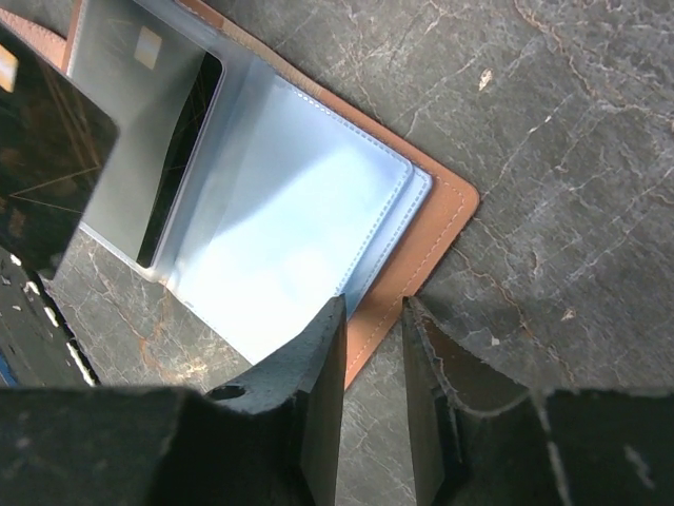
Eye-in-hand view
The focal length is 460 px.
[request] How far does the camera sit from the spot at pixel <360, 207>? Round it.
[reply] 15 cm
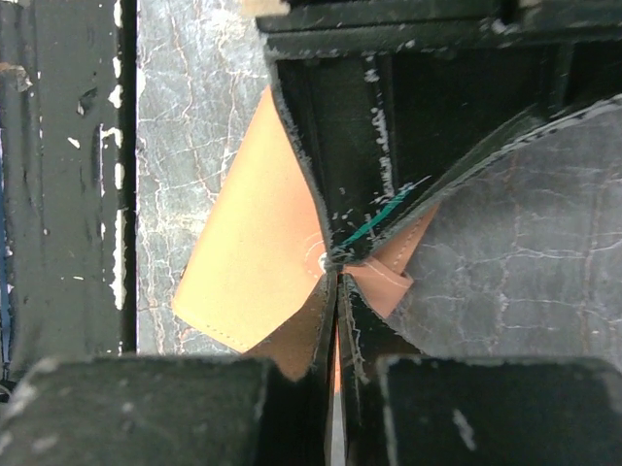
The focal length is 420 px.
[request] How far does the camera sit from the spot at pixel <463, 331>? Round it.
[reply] 17 cm
